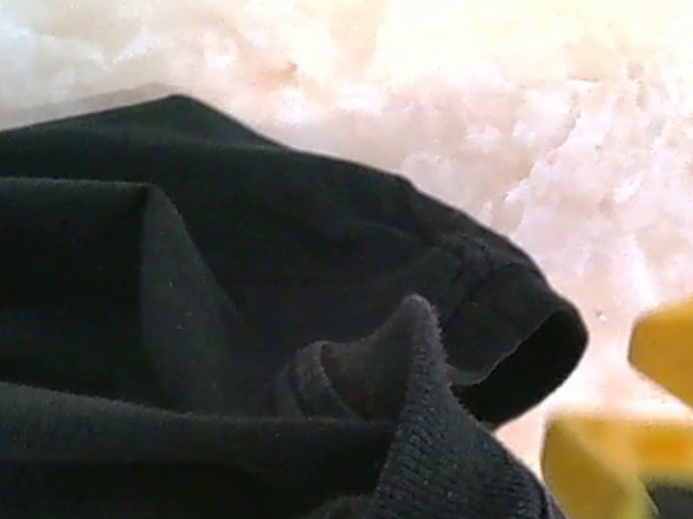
Relative to the camera, the spot at pixel column 685, row 108 sits at a depth of 436 millimeters.
The spot at pixel column 390, row 136 appears at a camera distance of 349 millimeters.
The segment joining the spot at pixel column 386, row 15 and the spot at pixel column 475, row 81 has a length of 51 millimeters.
